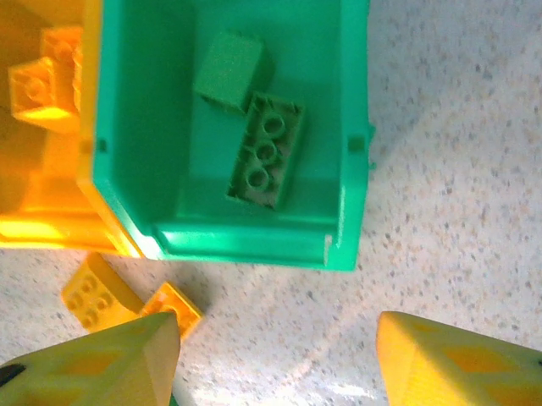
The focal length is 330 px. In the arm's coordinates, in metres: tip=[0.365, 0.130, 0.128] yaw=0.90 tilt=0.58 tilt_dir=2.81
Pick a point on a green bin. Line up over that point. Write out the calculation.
Green bin: pixel (351, 127)
Where the gripper would land: (315, 277)
Error right in the image ~ 0.023 m
Error up in the image ~ 0.068 m
Image right, in the arm's axes = (cos(yaw), sin(yaw)) = (cos(0.90), sin(0.90)) = (0.622, 0.783)
Image up, in the arm's axes = (-sin(yaw), cos(yaw)) = (-0.783, 0.622)
Move = error right * image right + error up * image up = 0.023 * (0.622, 0.783) + 0.068 * (-0.783, 0.622) = (-0.039, 0.060) m
Target = tip + move = (0.365, 0.130) + (-0.039, 0.060) = (0.326, 0.190) m
Distance to move = sqrt((-0.039)**2 + 0.060**2) = 0.072 m
Lined up before moving (within 0.02 m)? 0.072 >= 0.02, so no
